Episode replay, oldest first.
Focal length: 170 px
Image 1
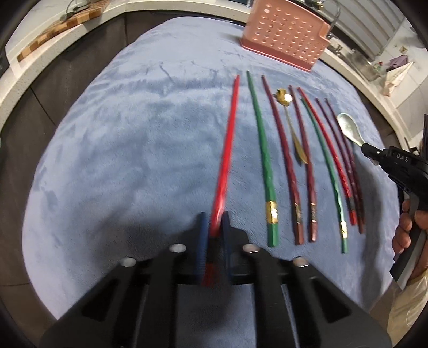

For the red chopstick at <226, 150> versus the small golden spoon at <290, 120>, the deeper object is the small golden spoon.
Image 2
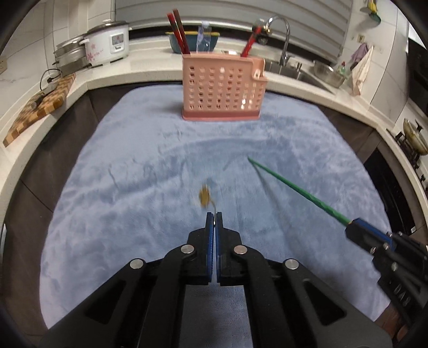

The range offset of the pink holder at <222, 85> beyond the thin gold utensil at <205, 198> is 6.8 centimetres.
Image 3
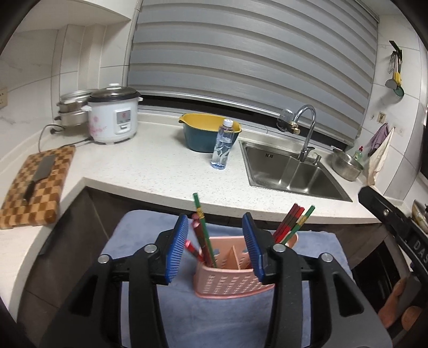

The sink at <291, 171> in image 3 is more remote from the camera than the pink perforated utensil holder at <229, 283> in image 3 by 70.0 centimetres.
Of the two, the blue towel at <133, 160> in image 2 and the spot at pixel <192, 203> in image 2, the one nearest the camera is the spot at pixel <192, 203> in image 2.
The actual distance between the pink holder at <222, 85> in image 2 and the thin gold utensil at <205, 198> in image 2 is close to 22.2 centimetres.
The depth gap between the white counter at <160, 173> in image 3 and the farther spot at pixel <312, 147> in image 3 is 35.9 centimetres.
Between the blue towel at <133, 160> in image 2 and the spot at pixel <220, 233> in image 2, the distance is 21.9 centimetres.
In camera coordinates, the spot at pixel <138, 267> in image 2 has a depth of 6.4 centimetres.
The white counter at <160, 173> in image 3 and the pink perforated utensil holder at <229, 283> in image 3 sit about 39.3 centimetres from each other.
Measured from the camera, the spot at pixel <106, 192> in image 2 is 21.0 centimetres away.
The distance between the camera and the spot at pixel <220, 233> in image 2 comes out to 9.8 centimetres.
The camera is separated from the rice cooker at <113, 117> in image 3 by 53.8 centimetres.
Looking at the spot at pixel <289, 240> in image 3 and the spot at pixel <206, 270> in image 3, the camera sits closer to the spot at pixel <206, 270> in image 3.
